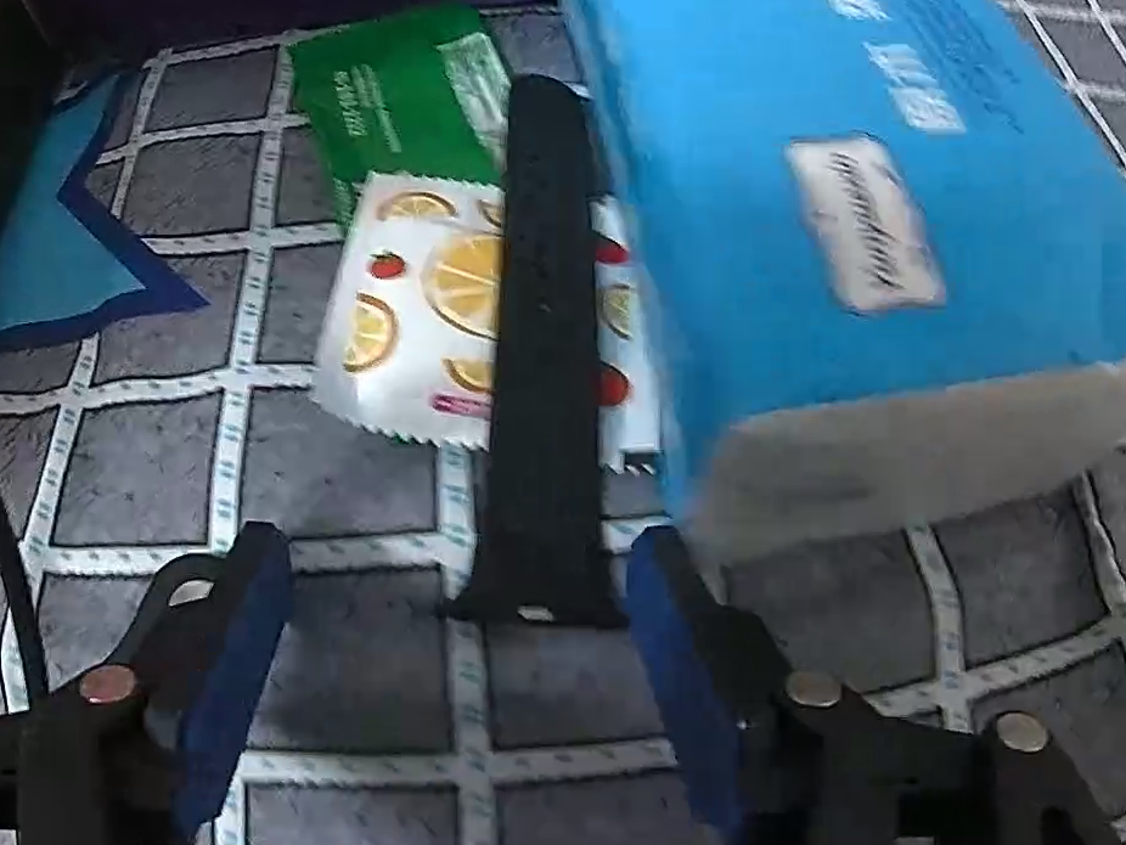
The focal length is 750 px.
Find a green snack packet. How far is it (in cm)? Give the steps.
Location: (410, 91)
Opposite edges: (315, 135), (508, 80)
Span in pixels = √((508 - 315)² + (135 - 80)²) = 201 px
Real span ≈ 5.2 cm
Distance from the camera = focal length × real span / span in pixels = 750 × 5.2 / 201 = 19.4 cm
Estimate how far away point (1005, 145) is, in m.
0.086
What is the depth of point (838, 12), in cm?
10.4
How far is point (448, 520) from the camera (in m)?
0.128
